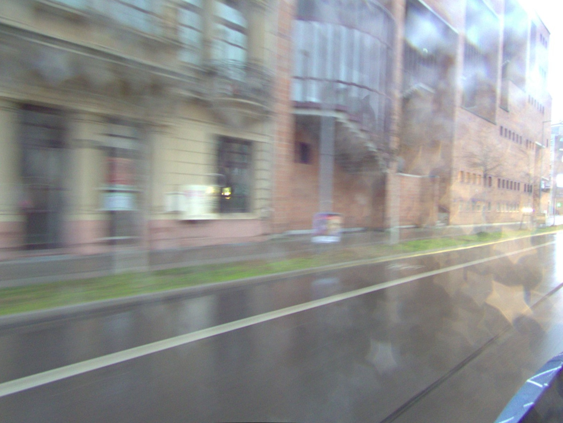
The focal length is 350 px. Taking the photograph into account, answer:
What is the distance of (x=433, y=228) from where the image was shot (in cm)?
2213

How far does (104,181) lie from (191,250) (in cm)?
299

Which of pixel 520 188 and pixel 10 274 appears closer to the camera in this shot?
pixel 10 274

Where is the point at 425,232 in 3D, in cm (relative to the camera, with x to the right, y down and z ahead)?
(758, 108, 1908)

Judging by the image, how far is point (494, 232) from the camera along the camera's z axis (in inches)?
838

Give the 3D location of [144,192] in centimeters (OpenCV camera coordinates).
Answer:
(-402, -53, 996)

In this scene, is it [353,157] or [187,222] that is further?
[353,157]

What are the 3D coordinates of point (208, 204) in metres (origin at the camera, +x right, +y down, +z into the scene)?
(-2.27, -0.19, 10.68)

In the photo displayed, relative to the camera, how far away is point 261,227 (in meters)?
12.5

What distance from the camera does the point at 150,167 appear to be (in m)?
9.73

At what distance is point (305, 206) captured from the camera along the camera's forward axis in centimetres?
1597

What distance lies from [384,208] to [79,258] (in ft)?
49.9

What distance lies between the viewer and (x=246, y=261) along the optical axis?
8745mm

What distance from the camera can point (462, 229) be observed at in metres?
22.8

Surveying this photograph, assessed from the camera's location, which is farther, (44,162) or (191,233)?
(191,233)

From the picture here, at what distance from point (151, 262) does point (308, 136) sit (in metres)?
10.2

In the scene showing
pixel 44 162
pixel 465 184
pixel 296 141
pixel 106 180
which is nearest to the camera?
pixel 44 162

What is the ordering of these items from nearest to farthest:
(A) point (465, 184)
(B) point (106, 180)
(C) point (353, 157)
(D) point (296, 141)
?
(B) point (106, 180)
(D) point (296, 141)
(C) point (353, 157)
(A) point (465, 184)

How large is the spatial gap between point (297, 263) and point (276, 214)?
4.57m

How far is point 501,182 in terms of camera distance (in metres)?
32.0

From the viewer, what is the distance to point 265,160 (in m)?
12.6

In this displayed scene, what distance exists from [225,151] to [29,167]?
18.5ft

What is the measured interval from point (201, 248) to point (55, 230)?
3803 mm
